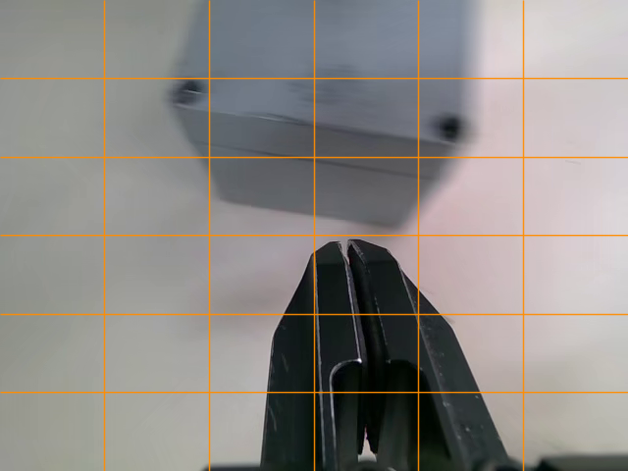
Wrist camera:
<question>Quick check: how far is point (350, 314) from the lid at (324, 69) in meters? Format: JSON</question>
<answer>{"result_m": 0.064}</answer>
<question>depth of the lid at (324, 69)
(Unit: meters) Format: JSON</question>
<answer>{"result_m": 0.098}</answer>
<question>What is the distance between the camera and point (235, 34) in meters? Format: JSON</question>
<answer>{"result_m": 0.102}</answer>
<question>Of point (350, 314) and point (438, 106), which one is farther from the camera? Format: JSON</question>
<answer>{"result": "point (438, 106)"}</answer>
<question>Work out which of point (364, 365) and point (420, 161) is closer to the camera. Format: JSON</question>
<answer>{"result": "point (364, 365)"}</answer>
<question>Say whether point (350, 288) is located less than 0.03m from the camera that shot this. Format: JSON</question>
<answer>{"result": false}</answer>
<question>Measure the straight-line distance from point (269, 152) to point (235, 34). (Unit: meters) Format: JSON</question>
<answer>{"result_m": 0.032}</answer>
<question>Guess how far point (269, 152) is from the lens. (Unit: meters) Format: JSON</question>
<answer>{"result_m": 0.109}</answer>
